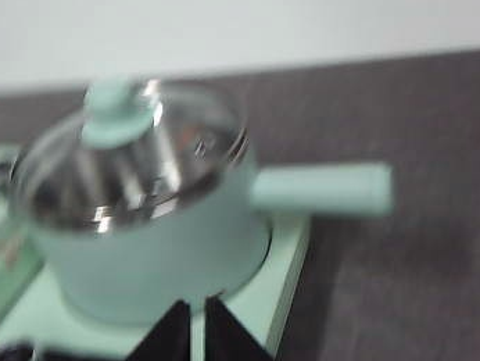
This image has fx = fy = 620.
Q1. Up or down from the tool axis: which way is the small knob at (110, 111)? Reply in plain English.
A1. The gripper should go down.

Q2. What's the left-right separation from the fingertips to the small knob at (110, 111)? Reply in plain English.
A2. Estimate: 5.1 centimeters to the left.

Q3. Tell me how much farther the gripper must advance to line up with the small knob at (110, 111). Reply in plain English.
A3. 25.8 centimeters more.

